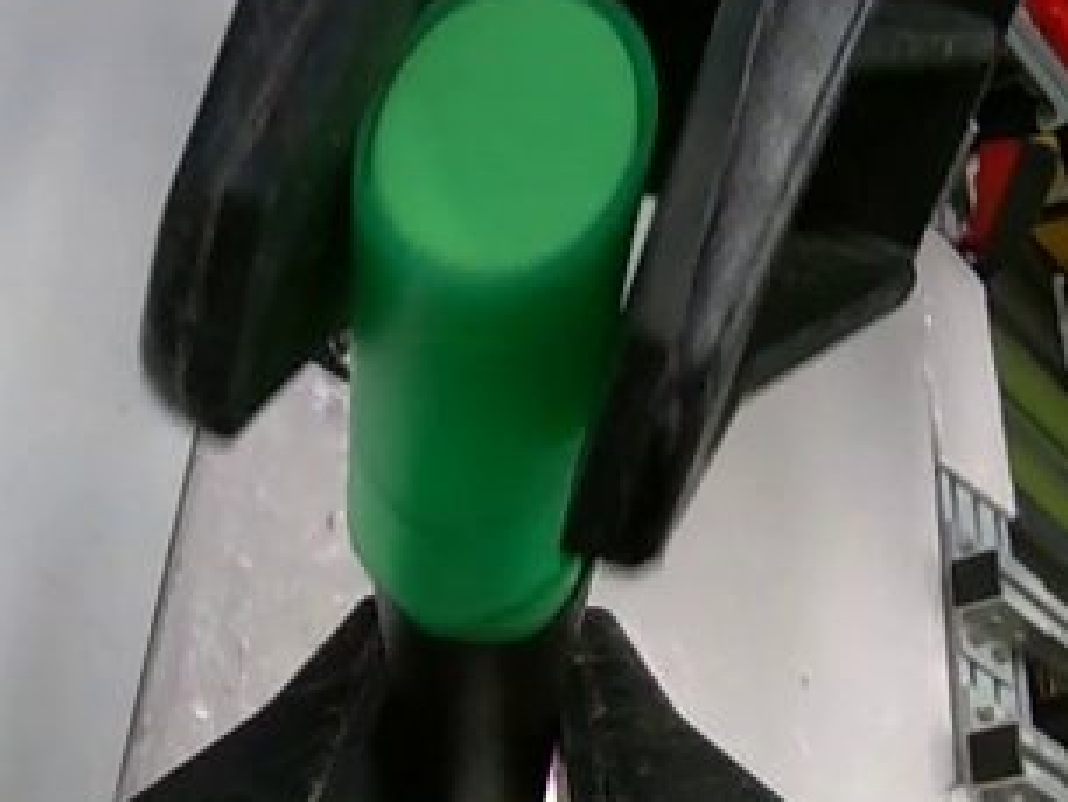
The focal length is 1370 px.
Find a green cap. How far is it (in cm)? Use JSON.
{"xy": [505, 141], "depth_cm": 7.5}
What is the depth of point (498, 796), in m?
0.091
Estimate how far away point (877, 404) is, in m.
0.803
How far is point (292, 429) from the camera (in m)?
0.451
